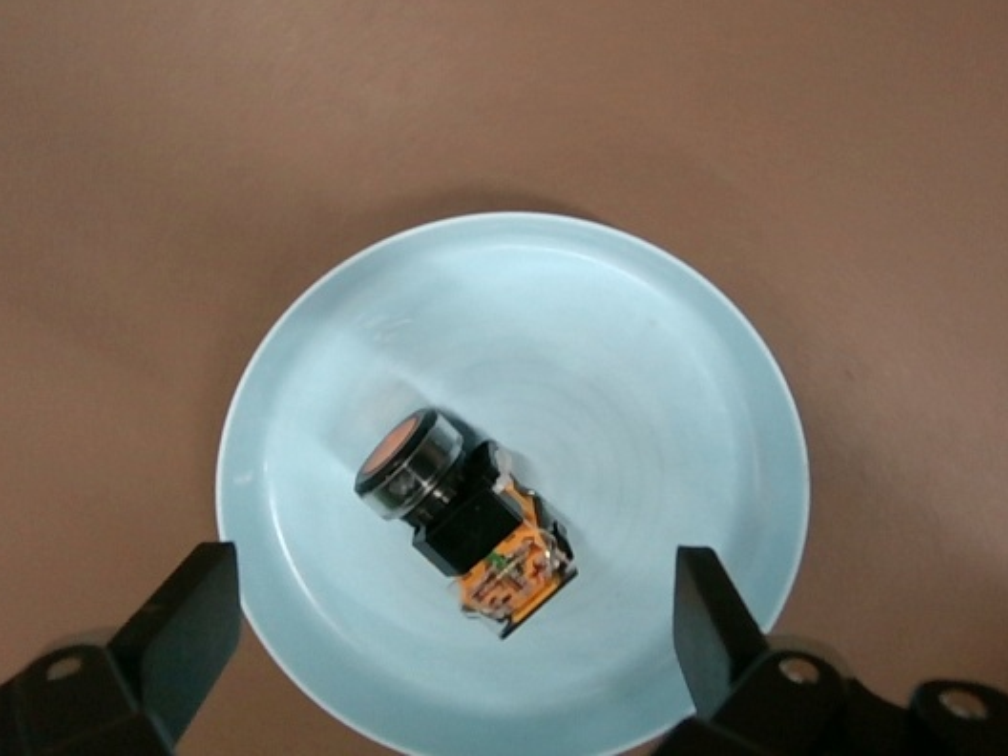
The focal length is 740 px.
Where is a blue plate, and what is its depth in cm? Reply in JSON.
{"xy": [638, 401], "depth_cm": 24.2}
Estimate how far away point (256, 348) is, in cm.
22.5
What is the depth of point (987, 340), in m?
0.24
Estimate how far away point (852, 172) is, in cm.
23.6
